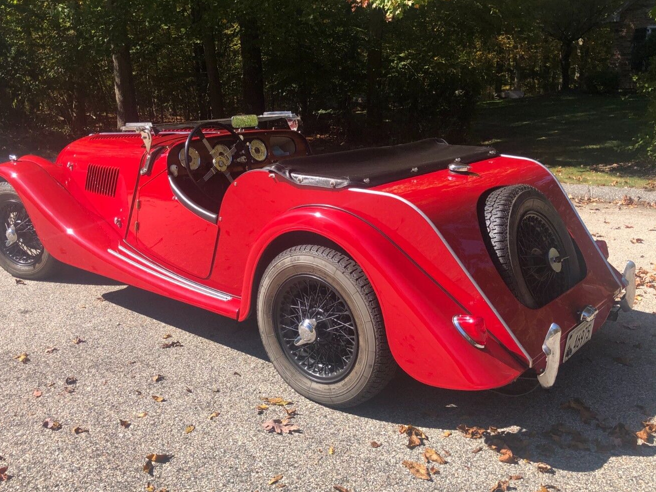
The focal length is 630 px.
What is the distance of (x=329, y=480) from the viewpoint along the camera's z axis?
278cm

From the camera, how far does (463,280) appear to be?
2979 millimetres

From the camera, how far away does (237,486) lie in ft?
9.00

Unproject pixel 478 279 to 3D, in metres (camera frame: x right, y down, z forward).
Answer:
(0.71, 0.16, 3.00)

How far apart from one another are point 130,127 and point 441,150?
2321 mm

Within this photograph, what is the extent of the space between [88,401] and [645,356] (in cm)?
331

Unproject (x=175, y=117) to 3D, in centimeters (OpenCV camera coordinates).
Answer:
(-419, -352, 1722)

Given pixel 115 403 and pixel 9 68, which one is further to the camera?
pixel 9 68

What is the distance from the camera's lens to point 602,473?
2.82 meters

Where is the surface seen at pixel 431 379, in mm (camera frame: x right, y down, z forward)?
(482, 621, 2946)

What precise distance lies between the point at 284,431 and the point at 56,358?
1732 millimetres

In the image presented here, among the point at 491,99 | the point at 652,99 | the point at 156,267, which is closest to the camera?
the point at 156,267

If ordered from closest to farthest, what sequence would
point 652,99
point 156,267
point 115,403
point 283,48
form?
point 115,403, point 156,267, point 652,99, point 283,48

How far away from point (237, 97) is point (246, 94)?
3530 mm

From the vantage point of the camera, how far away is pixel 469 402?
11.3ft

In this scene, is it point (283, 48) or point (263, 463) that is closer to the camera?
point (263, 463)

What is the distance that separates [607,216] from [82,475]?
6515mm

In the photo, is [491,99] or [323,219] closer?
[323,219]

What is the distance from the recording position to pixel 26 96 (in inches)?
600

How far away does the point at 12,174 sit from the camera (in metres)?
5.08

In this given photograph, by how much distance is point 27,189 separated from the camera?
4910mm

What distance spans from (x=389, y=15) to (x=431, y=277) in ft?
25.1

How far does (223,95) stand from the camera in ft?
53.6
